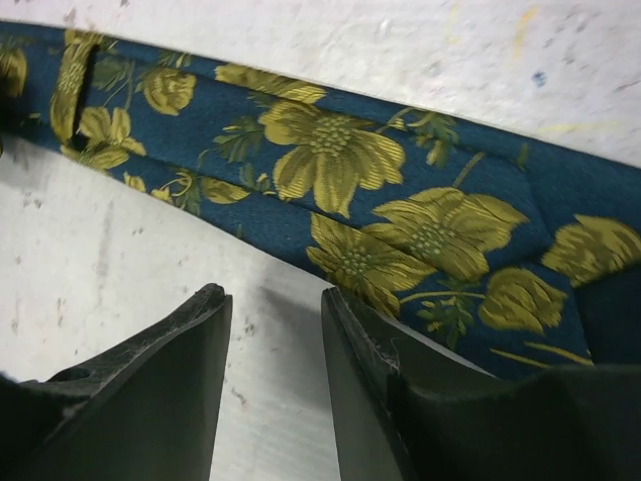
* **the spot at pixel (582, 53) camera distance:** 122mm
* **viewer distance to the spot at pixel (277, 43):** 153mm
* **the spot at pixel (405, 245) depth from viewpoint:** 133mm
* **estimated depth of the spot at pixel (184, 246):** 175mm
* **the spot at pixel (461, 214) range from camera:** 126mm
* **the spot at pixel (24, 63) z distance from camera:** 184mm
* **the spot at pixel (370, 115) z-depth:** 138mm
